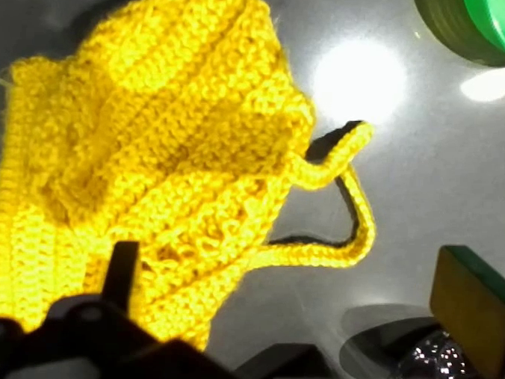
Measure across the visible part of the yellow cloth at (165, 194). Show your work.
Real size: about 13.7 cm
Endpoints: (78, 49), (227, 296)
Apparent size = sqrt((227 - 78)^2 + (296 - 49)^2) = 288 px
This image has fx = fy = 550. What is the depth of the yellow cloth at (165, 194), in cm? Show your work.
Depth = focal length * real size / apparent size = 550 * 13.7 / 288 = 26.2 cm
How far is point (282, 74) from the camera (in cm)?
24.6
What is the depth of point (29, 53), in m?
0.291
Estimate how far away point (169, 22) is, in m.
0.247
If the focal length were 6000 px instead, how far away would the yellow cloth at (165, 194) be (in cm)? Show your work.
Depth = focal length * real size / apparent size = 6000 * 13.7 / 288 = 285.4 cm
